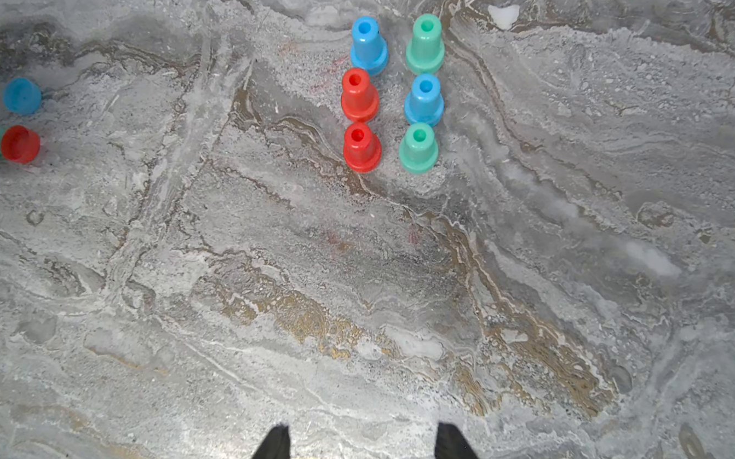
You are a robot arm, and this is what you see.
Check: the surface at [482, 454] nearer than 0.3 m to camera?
yep

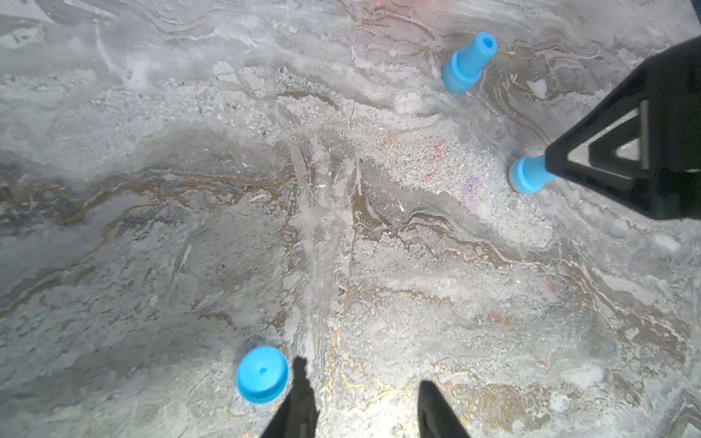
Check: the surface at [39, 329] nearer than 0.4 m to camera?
yep

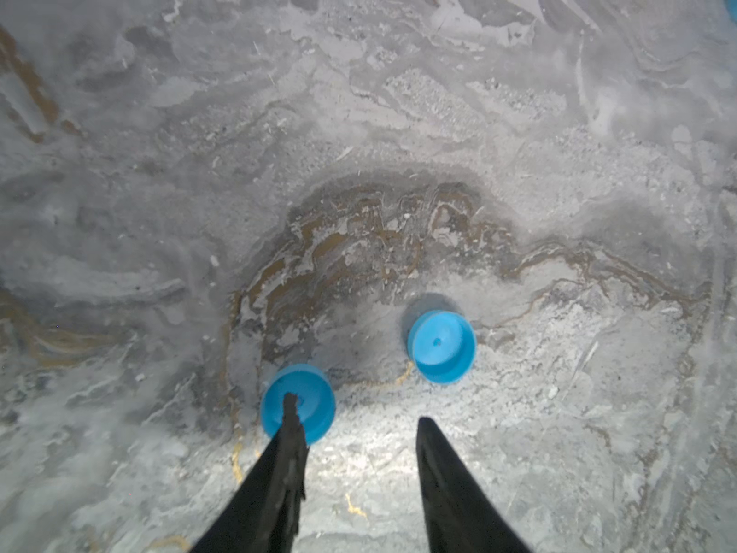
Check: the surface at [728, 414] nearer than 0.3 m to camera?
yep

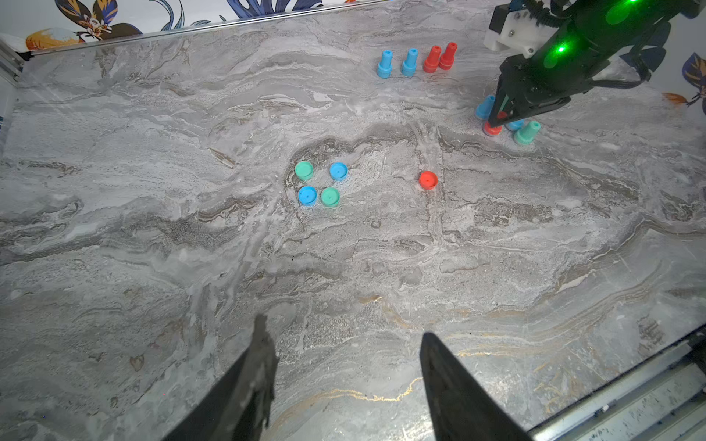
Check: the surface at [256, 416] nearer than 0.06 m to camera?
nope

